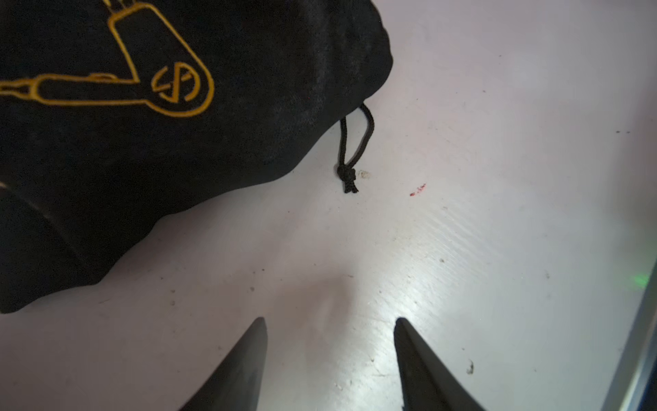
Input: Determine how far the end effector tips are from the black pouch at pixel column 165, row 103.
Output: 109mm from the fingertips.
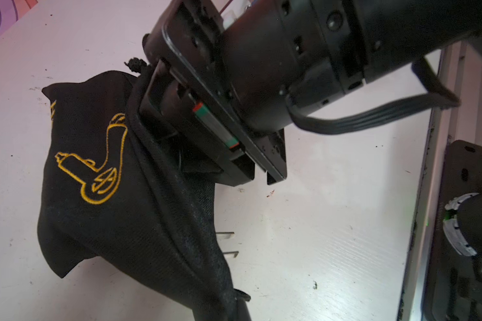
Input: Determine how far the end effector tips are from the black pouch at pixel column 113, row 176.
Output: 100mm from the fingertips.
